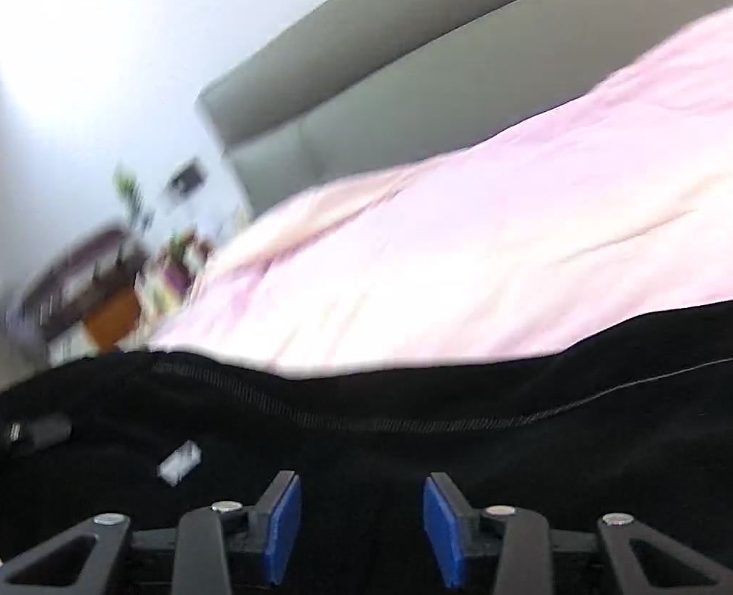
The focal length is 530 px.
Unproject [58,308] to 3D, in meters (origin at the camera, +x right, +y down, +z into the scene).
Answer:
(-1.251, 0.015, 1.928)

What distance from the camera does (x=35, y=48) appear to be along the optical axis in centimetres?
180.8

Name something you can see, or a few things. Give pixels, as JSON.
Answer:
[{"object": "black pants", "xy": [515, 406]}]

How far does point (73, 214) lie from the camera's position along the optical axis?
2.26 meters

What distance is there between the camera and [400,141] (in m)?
1.20

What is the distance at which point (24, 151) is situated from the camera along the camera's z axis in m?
2.15

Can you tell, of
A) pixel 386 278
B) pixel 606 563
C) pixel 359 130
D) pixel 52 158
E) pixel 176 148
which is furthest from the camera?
pixel 52 158

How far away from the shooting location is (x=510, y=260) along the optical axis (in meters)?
0.48

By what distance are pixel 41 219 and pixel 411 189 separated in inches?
89.98

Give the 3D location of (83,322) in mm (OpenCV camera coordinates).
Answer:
(-1108, 75, 1896)

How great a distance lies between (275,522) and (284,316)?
24.61 inches

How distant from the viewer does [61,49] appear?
1.76m

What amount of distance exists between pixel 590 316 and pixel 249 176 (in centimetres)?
132.9

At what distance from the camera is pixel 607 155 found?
0.56 meters

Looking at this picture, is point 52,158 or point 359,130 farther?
point 52,158

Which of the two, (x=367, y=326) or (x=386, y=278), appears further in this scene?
(x=386, y=278)

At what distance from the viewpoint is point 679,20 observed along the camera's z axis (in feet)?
2.59

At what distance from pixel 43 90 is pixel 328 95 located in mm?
1493
